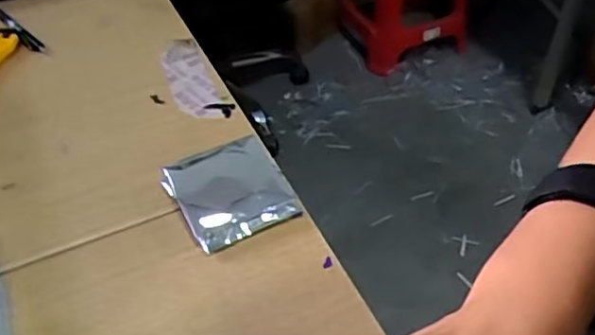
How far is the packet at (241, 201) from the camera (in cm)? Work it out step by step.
Endpoints: (182, 213), (281, 169)
Actual size ≈ 10.2 cm
Size in pixels = √((281 - 182)² + (213 - 169)²) = 108 px
Focal length ≈ 630 px
Depth = focal length × actual size / size in pixels = 630 × 10.2 / 108 = 59.5 cm
